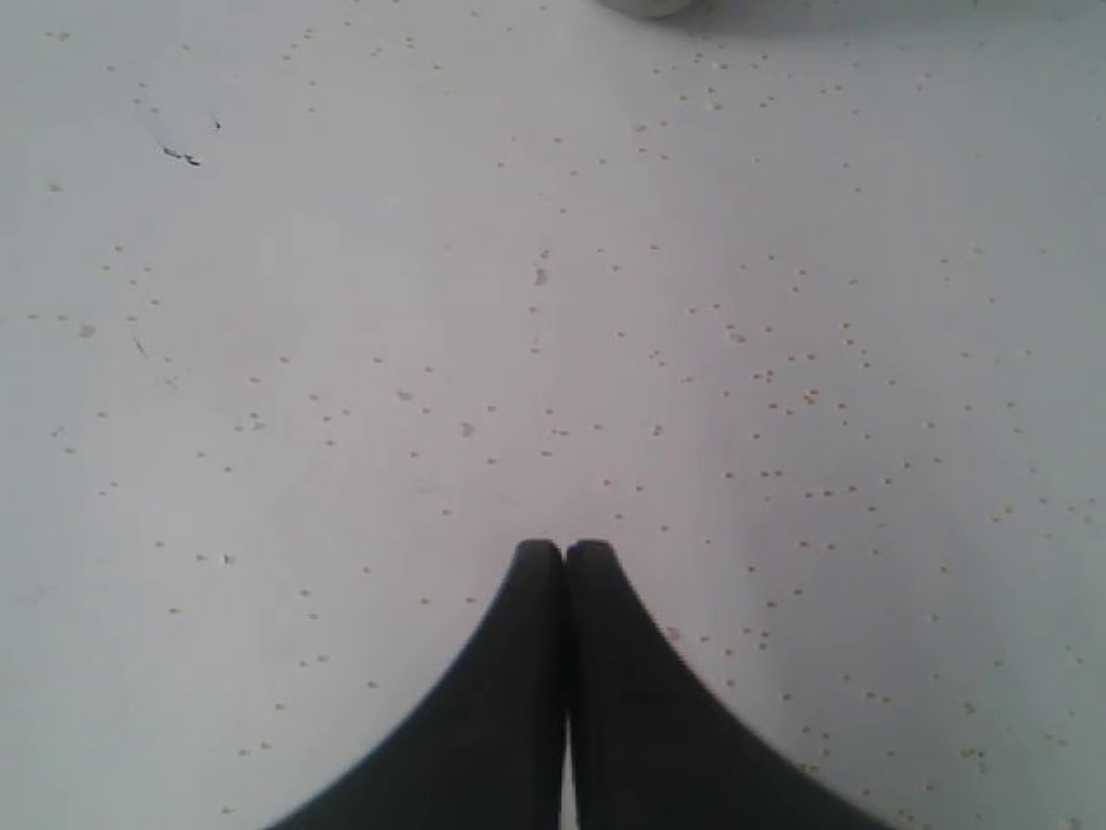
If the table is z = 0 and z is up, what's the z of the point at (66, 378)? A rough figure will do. 0 cm
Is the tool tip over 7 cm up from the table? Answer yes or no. yes
